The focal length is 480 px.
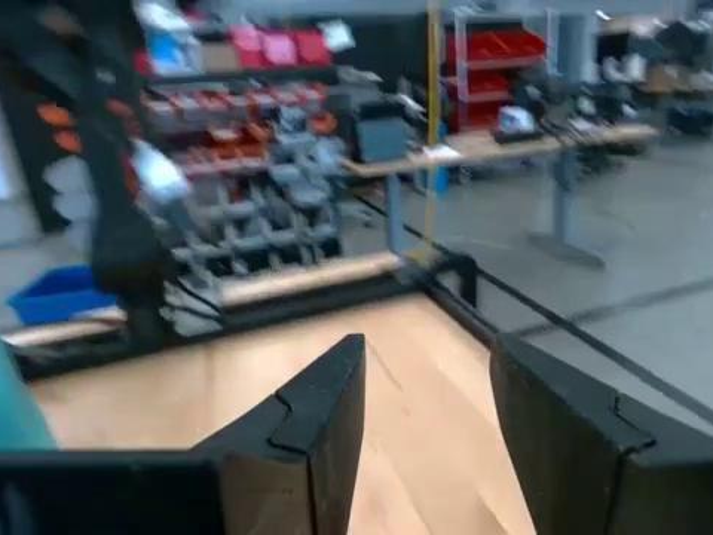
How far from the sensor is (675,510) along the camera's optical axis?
0.155ft

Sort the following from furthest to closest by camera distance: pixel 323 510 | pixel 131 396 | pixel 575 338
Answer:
pixel 575 338 → pixel 131 396 → pixel 323 510

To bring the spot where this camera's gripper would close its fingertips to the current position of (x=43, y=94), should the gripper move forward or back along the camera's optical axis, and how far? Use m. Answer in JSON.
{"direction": "forward", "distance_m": 0.130}

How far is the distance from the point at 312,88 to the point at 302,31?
228 mm

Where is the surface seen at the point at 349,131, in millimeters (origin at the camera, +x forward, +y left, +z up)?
(2236, 28, 631)

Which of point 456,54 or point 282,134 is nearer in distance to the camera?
point 282,134

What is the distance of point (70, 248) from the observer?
12.912ft

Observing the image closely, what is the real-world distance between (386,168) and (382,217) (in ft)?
5.877

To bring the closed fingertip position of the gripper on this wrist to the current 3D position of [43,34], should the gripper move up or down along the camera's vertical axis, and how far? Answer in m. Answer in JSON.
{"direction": "up", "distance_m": 0.124}

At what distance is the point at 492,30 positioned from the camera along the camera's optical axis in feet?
15.647

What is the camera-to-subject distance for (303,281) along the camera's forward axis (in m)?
0.721

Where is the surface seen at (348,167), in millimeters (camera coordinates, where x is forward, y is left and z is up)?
(2191, 34, 456)

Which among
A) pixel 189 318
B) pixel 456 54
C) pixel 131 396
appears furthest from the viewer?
pixel 456 54

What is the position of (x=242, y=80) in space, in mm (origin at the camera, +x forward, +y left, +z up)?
(2031, 473, 781)

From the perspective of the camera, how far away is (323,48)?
6.810 feet

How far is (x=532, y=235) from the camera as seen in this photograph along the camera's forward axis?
333.6 centimetres

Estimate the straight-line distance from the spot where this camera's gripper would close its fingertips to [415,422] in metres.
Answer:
0.341

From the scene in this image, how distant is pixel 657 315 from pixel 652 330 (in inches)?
5.79

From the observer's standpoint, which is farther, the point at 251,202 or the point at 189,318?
the point at 251,202

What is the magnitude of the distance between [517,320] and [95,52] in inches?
88.88

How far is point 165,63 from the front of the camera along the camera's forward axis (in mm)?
1943

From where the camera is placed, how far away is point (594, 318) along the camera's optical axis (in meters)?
2.203

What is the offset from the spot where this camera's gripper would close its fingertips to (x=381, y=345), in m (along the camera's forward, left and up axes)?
(0.447, -0.013, -0.071)

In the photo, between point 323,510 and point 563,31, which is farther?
point 563,31

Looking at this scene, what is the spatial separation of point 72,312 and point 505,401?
232.6 cm

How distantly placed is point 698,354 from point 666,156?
4.221 metres

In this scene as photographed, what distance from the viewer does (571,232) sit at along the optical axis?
298.8cm
